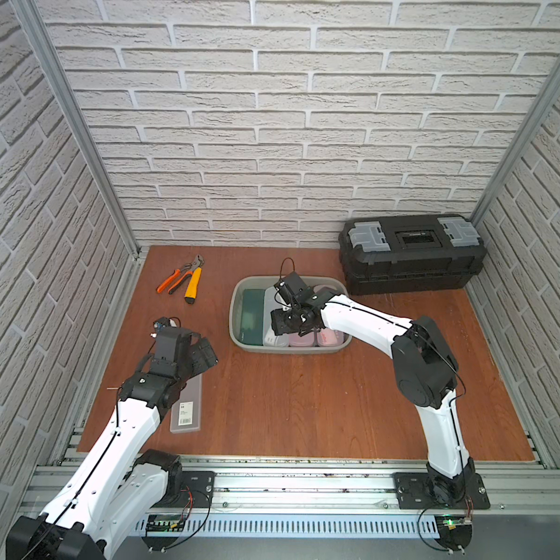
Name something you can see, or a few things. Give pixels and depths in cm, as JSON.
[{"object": "dark green pencil case", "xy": [252, 326], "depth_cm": 100.2}, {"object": "black plastic toolbox", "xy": [409, 254], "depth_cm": 99.9}, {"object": "orange handled pliers", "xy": [172, 282], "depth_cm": 112.6}, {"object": "yellow handled cutter", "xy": [190, 296], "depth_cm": 109.0}]
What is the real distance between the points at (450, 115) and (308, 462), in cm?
96.6
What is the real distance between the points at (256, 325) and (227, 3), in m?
0.774
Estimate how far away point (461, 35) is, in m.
0.758
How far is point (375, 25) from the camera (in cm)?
74.1
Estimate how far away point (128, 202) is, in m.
1.113
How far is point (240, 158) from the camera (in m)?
0.999
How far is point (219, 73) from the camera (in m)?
0.817
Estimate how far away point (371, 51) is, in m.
0.783
